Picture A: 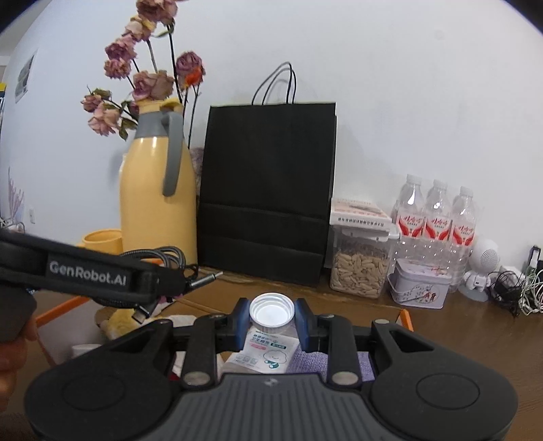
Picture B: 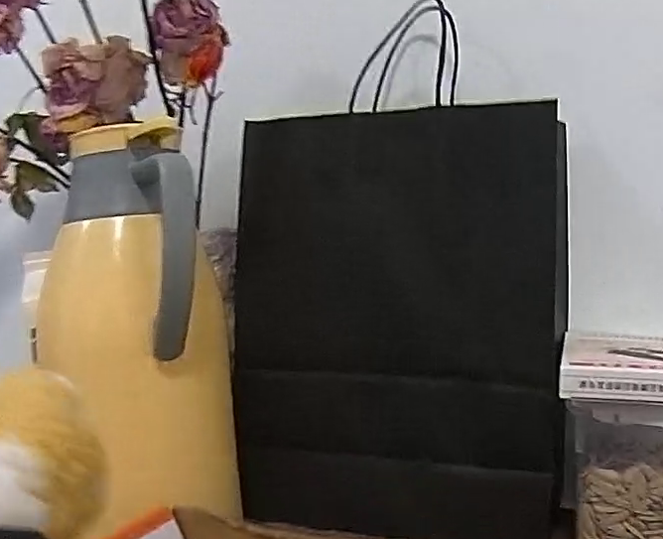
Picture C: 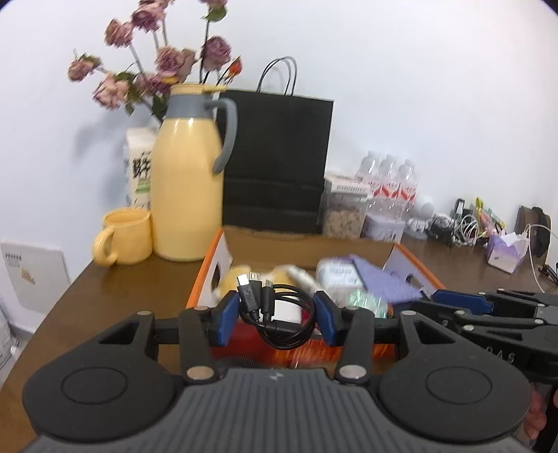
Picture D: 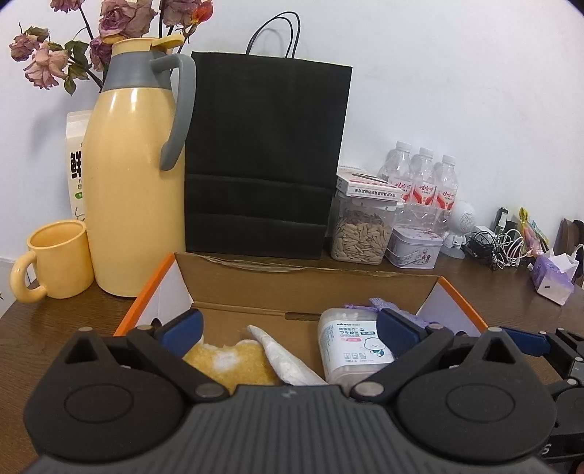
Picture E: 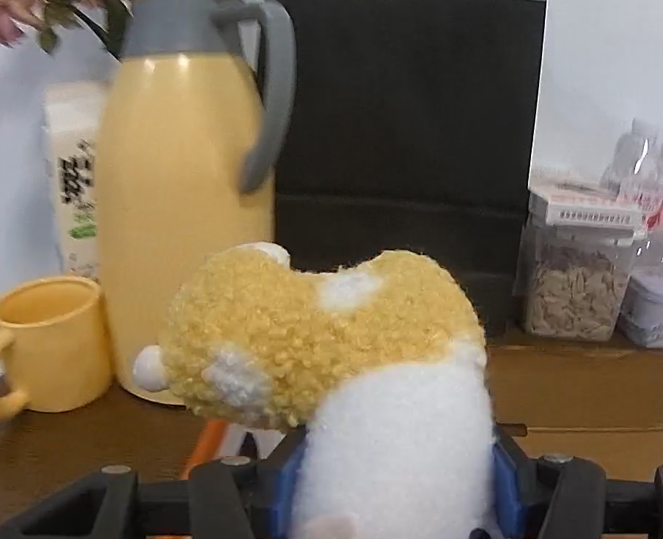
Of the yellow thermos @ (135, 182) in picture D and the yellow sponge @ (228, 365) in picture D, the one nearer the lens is the yellow sponge.
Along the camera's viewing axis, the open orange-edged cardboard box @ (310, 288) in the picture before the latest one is 12.0 inches out.
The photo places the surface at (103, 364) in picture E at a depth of 15.9 inches.
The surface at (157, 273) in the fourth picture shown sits 9.2 inches from the camera.
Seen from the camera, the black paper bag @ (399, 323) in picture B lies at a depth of 21.2 inches.
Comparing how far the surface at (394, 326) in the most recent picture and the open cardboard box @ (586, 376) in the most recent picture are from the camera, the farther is the open cardboard box @ (586, 376) in the most recent picture.
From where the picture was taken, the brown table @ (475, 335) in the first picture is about 11.5 inches away.
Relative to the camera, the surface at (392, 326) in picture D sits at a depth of 4.7 inches.
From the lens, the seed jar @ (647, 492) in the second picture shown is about 17.7 inches away.
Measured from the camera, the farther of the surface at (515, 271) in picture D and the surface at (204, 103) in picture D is the surface at (515, 271) in picture D.
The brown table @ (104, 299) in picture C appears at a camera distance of 12.4 inches.
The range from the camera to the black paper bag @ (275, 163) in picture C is 22.2 inches.
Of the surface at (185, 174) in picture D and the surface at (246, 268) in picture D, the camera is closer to the surface at (246, 268) in picture D.
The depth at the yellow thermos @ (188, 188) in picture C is 16.2 inches.
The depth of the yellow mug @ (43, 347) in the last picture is 14.1 inches.
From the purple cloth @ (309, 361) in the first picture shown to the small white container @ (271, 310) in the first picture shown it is 3.9 inches.
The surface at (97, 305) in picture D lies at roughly 10.7 inches from the camera.
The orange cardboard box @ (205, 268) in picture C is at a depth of 12.1 inches.
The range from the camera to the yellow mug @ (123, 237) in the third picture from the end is 15.6 inches.
